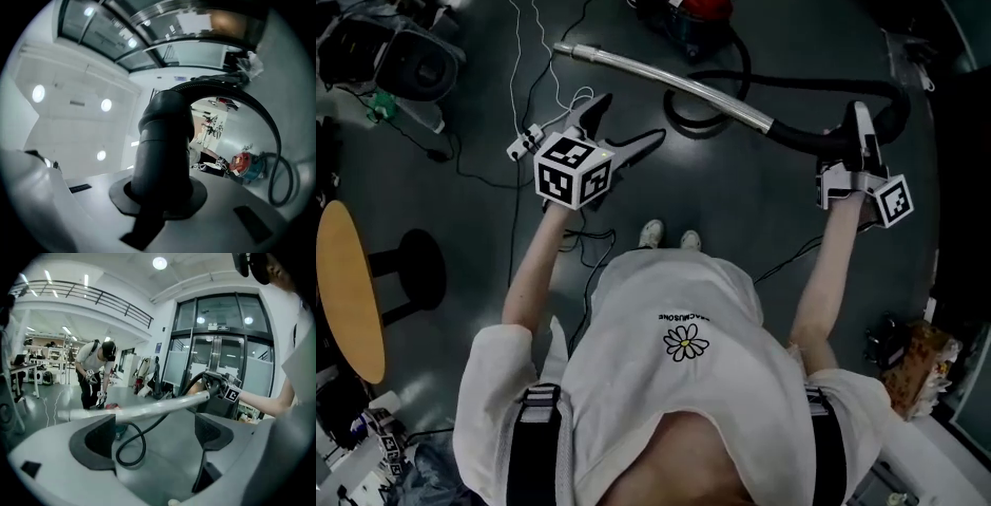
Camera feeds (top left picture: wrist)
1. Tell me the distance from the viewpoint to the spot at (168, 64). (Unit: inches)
It's roughly 87.3 in from the lens.
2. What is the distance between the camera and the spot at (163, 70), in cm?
Approximately 232.3 cm.
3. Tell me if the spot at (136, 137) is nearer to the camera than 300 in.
Yes.
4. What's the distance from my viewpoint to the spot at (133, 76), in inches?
It's about 118.5 in away.
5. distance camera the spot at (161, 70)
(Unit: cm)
Somewhere near 235.6 cm.
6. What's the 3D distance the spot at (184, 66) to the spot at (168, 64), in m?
Approximately 0.591 m.
